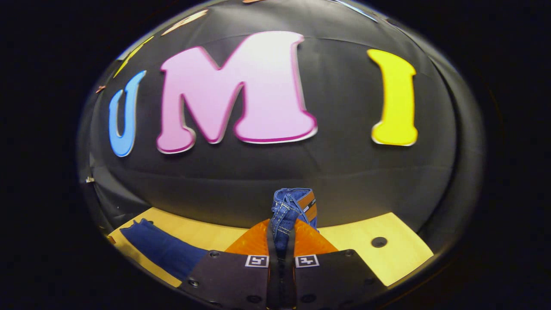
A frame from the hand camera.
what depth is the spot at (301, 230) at Around 4.0 inches.
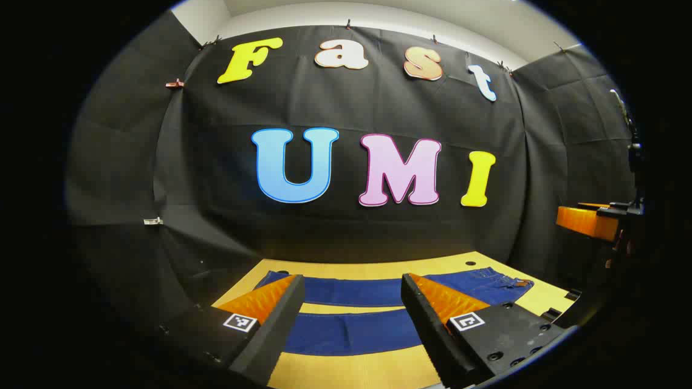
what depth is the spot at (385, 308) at Around 20.1 inches.
